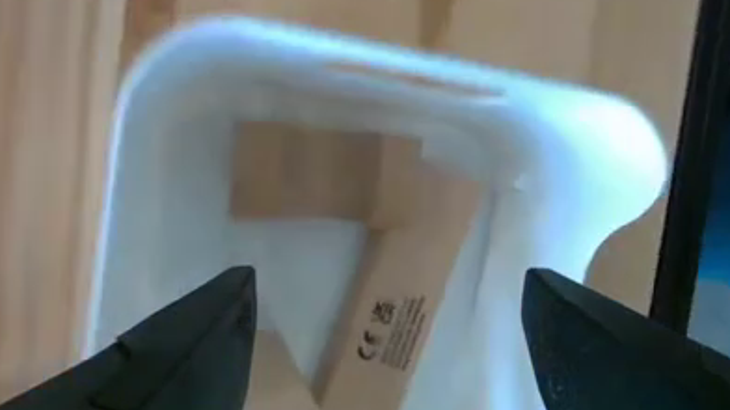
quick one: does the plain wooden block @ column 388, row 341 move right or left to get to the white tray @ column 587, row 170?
right
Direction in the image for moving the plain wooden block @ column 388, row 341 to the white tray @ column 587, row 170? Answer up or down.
up
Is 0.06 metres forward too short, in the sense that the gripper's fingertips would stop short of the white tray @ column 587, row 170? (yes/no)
yes
